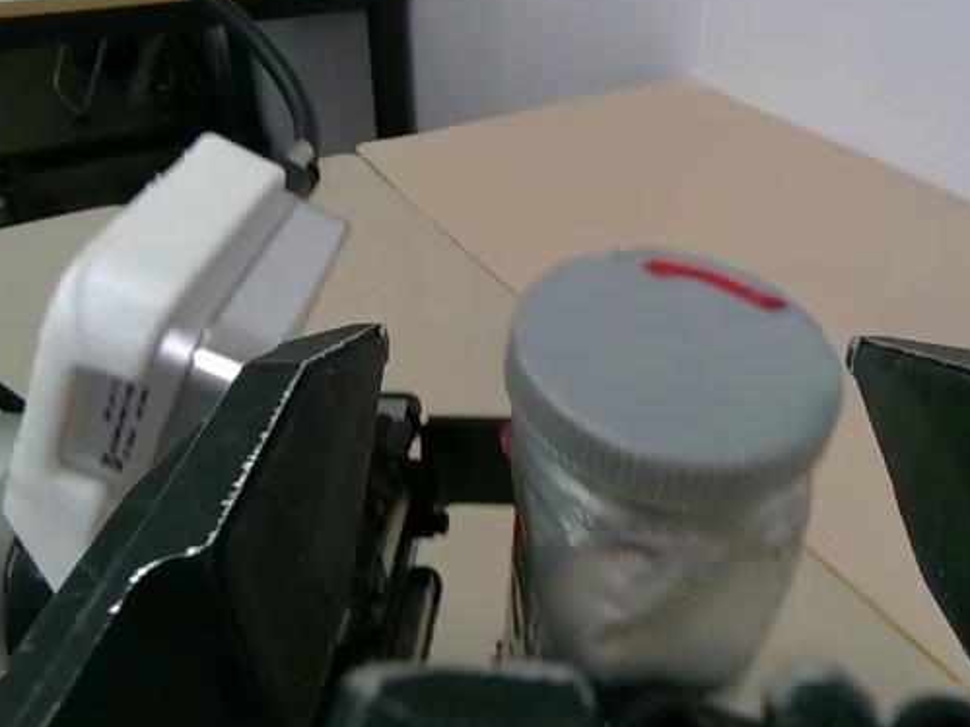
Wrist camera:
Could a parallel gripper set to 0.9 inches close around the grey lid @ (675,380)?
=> No
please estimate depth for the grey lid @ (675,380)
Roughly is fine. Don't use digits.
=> Three inches
